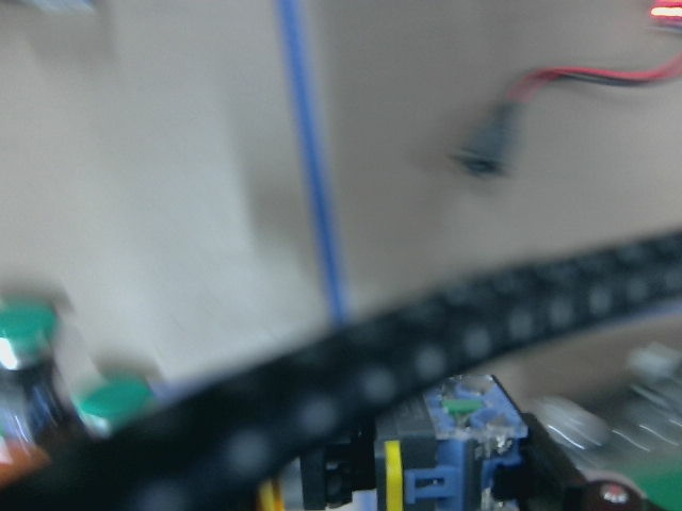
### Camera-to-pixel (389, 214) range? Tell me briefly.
Somewhere near 24.6 cm.

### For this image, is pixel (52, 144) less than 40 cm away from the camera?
Yes.

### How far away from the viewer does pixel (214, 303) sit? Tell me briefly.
Approximately 25.4 cm.

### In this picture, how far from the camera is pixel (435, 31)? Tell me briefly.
Roughly 22.7 cm.

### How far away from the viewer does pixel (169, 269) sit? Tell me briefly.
24.9 cm from the camera.

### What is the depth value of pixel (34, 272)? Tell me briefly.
Roughly 24.4 cm.

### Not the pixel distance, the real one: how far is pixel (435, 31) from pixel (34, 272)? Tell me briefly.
Roughly 22.5 cm in a straight line.

